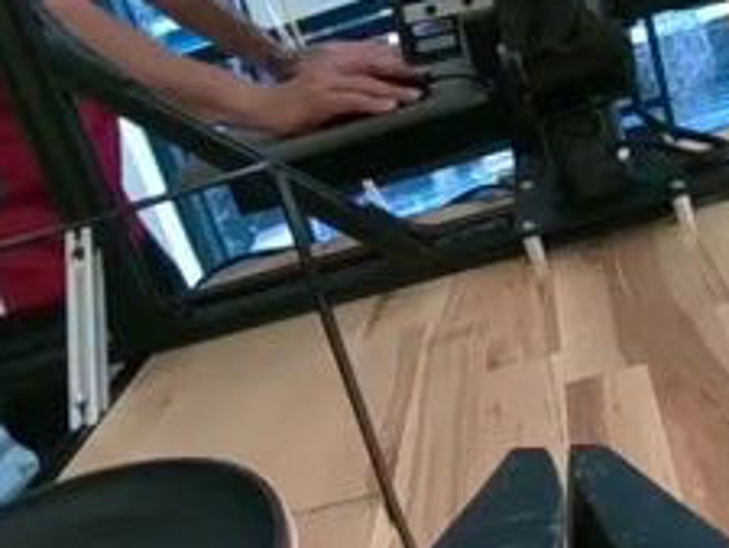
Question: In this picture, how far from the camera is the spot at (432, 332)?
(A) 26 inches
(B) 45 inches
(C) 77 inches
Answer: (A) 26 inches

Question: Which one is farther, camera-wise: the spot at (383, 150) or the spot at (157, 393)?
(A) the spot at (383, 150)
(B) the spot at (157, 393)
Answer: (A) the spot at (383, 150)

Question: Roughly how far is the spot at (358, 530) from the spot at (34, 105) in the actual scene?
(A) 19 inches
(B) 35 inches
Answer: (A) 19 inches

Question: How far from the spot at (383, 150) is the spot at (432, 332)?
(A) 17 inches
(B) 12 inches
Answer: (A) 17 inches

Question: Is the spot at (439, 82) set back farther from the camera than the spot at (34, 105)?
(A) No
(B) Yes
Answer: (B) Yes

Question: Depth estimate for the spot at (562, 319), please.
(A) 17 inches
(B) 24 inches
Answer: (B) 24 inches

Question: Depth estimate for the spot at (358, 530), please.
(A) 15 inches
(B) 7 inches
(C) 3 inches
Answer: (A) 15 inches

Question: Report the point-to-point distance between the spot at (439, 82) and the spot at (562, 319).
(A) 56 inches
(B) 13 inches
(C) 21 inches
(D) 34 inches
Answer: (C) 21 inches

